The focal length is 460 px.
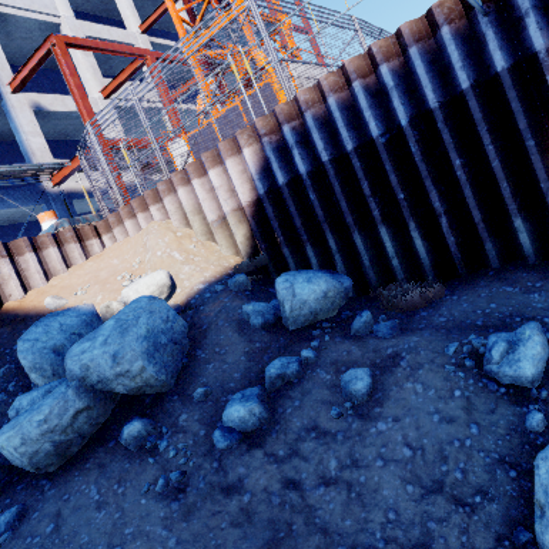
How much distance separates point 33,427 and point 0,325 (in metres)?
4.54

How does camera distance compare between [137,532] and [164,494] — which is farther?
[164,494]

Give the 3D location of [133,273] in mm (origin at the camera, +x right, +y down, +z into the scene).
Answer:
(-2787, -57, 9873)

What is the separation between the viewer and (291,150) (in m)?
7.89

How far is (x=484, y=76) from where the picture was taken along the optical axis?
5857mm

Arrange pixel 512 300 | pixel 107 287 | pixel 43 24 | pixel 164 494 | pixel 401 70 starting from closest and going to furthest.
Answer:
1. pixel 164 494
2. pixel 512 300
3. pixel 401 70
4. pixel 107 287
5. pixel 43 24

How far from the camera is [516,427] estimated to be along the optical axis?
387 centimetres

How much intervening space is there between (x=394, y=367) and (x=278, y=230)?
416 cm

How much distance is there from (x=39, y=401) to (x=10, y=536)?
152 centimetres

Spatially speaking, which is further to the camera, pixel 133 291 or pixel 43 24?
pixel 43 24

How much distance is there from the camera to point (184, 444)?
5330mm

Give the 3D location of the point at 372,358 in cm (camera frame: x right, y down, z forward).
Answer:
(119, 98, 530)

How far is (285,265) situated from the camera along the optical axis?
883 cm

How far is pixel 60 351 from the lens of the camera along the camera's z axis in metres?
7.48

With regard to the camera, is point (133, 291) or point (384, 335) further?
point (133, 291)

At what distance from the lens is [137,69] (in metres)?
21.0

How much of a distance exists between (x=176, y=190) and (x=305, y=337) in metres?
5.28

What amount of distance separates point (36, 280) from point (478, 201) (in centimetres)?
911

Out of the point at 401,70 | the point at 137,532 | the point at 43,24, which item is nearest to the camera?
the point at 137,532

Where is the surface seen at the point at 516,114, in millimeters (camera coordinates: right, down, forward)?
(3250, -2143, 5617)

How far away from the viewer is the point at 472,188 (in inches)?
246

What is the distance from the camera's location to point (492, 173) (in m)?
6.02

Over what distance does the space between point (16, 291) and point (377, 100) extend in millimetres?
8137
